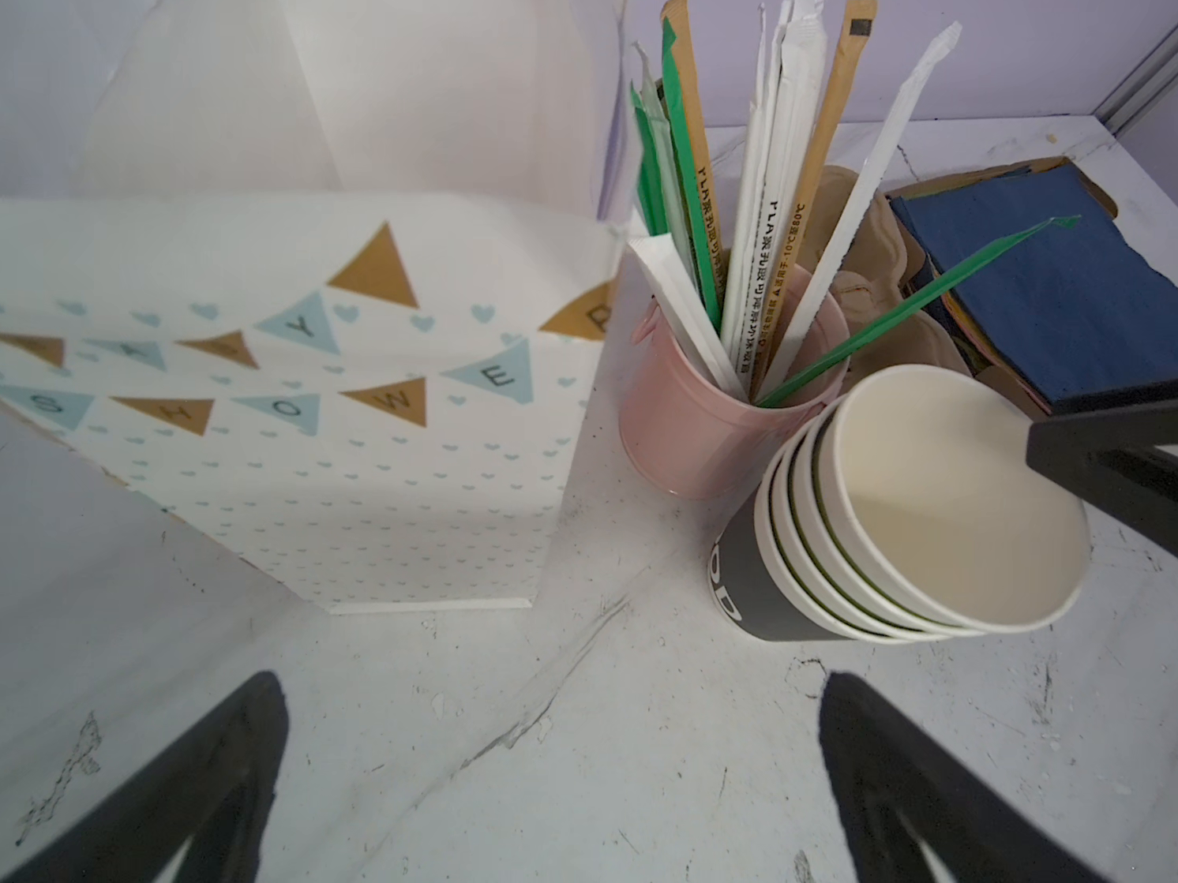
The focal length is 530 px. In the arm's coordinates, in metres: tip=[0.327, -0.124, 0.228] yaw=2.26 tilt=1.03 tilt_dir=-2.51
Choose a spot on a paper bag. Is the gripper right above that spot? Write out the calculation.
Paper bag: at (307, 387)
Going straight down, the gripper lands at: (522, 739)
Offset right in the picture ≈ -0.048 m
Offset up in the picture ≈ 0.044 m
Picture right, in the arm's axes = (cos(yaw), sin(yaw)) = (cos(2.26), sin(2.26)) = (-0.636, 0.772)
Picture up, in the arm's axes = (-sin(yaw), cos(yaw)) = (-0.772, -0.636)
Move = offset right × picture right + offset up × picture up = -0.048 × (-0.636, 0.772) + 0.044 × (-0.772, -0.636) = (-0.003, -0.065) m
New position = tip + move = (0.327, -0.124) + (-0.003, -0.065) = (0.324, -0.189) m
Distance to move = √((-0.003)² + (-0.065)²) = 0.065 m
Lined up (within 0.02 m)? 0.065 ≥ 0.02, so no
